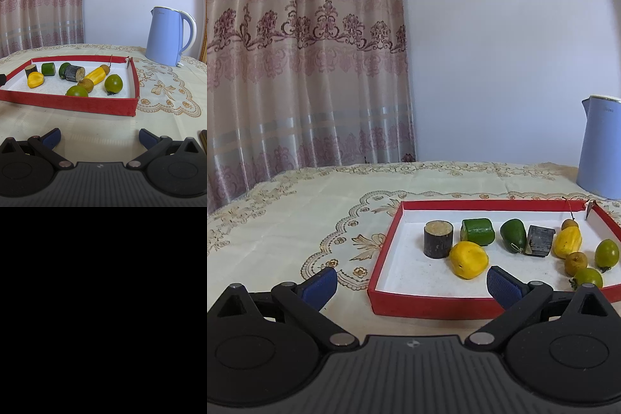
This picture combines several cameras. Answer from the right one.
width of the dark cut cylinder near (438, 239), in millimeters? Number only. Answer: 34
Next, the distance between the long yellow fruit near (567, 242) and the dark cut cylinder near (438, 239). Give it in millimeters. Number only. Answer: 166
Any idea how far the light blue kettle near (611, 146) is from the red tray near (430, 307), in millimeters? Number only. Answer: 518
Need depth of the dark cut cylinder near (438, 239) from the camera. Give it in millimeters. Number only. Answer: 268
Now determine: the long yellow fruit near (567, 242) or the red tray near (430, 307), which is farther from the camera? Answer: long yellow fruit
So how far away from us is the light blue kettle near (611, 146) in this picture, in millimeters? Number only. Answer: 378
